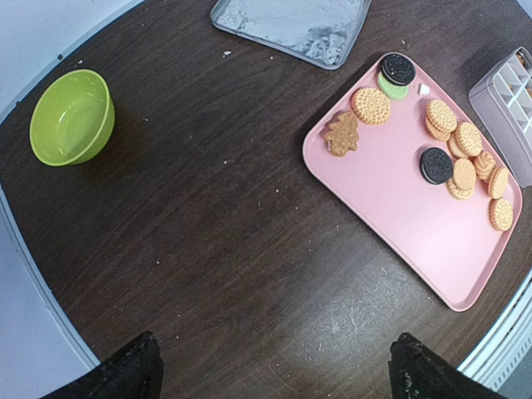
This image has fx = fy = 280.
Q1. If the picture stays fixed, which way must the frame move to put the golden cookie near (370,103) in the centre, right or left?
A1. right

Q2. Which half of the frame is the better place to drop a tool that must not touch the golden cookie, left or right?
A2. left

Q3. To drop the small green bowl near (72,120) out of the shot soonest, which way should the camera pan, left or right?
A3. right

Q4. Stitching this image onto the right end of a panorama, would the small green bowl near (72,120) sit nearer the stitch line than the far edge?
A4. yes

